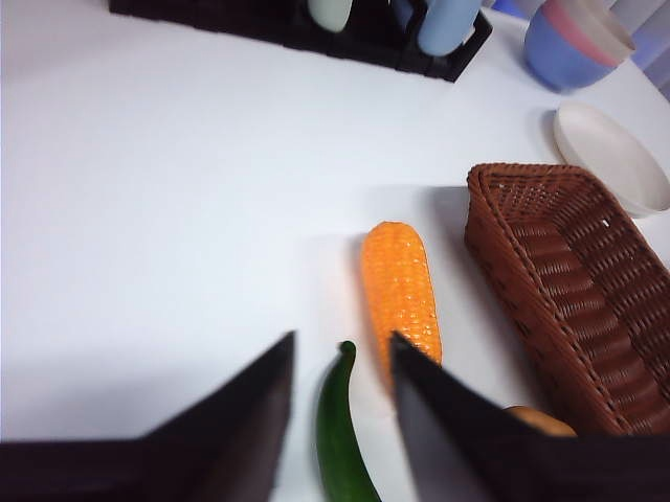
Prompt: Would a gripper entering from the right border of the photo reach the brown woven wicker basket at x=571, y=269 sooner than one entering from the left border?
Response: Yes

Prompt: Suppose the image is rotated 180 degrees. Which of the bumpy orange corn or the glossy dark green curved cucumber would end up nearer the bottom edge?
Response: The bumpy orange corn

Prompt: Which of the glossy dark green curved cucumber or the bumpy orange corn would a wiper moving upward from the image's bottom border reach sooner?
Response: The glossy dark green curved cucumber

